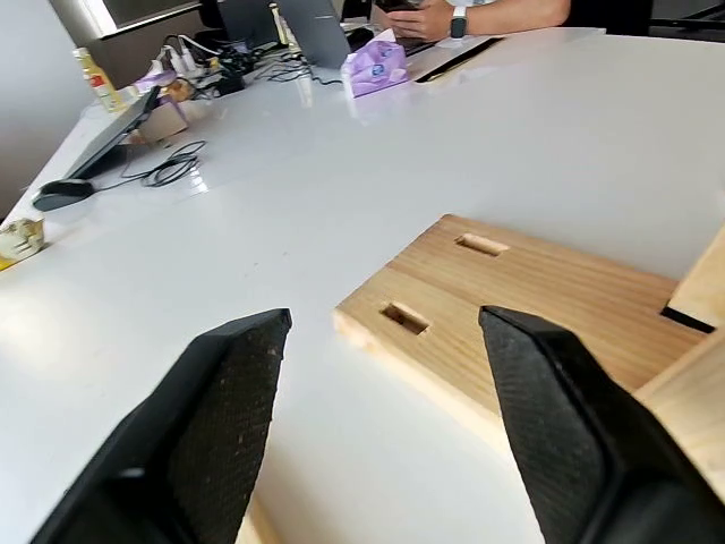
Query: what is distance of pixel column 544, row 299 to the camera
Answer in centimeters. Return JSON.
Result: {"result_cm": 20.8}
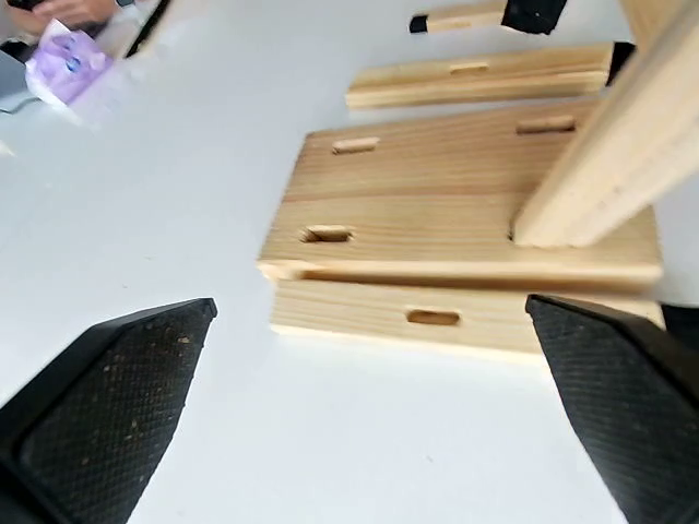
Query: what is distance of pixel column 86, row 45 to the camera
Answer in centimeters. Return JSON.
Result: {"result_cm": 53.3}
